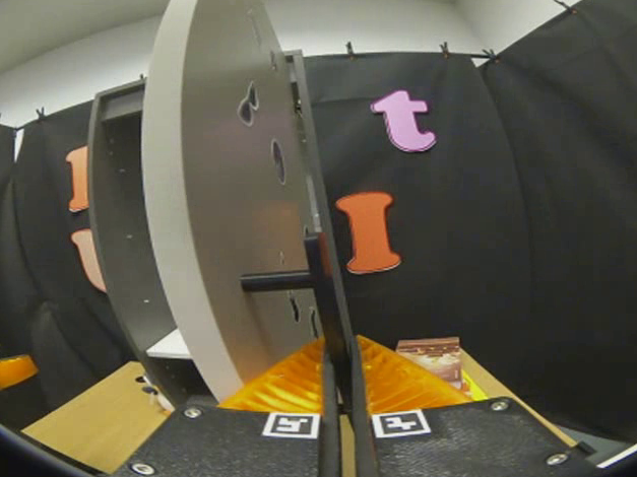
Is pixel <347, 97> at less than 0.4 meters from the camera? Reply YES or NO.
NO.

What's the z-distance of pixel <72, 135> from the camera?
Around 999 millimeters.

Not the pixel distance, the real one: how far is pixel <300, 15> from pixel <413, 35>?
Around 673 millimeters.

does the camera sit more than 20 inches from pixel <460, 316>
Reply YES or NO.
YES.

